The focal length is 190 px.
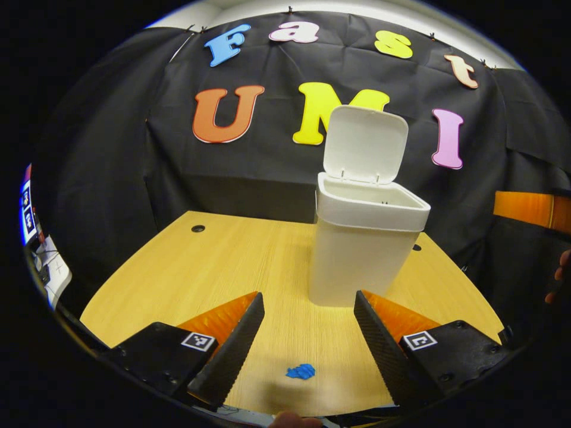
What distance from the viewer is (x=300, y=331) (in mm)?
267

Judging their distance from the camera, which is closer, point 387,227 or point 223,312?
point 223,312

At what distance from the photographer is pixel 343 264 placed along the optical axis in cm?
27.1

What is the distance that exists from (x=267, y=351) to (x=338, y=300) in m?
0.17

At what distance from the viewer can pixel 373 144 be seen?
31.7cm

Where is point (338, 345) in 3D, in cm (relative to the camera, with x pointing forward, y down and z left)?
(23.6, 24.9, -7.7)

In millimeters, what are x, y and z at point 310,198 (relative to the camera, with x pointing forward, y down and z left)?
(646, -59, -86)

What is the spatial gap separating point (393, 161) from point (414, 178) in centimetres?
37.3

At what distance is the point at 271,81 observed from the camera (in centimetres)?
52.7

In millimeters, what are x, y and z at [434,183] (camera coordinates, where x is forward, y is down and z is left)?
(573, -143, -579)

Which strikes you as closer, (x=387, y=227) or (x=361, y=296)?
(x=361, y=296)

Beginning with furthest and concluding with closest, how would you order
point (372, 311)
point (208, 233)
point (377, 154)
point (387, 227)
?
point (208, 233) → point (377, 154) → point (387, 227) → point (372, 311)

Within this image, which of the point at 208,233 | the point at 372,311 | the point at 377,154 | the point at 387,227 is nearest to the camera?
the point at 372,311

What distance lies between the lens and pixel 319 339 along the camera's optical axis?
0.25m

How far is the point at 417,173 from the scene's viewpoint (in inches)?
22.63

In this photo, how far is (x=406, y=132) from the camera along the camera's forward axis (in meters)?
0.29

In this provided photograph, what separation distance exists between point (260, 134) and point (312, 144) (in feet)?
0.61

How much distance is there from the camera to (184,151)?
667 millimetres

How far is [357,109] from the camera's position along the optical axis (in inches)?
11.38

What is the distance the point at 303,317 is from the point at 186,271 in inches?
11.15

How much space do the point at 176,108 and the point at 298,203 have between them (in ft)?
2.32

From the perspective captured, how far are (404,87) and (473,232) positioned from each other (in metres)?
0.75

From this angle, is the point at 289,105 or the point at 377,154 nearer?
the point at 377,154
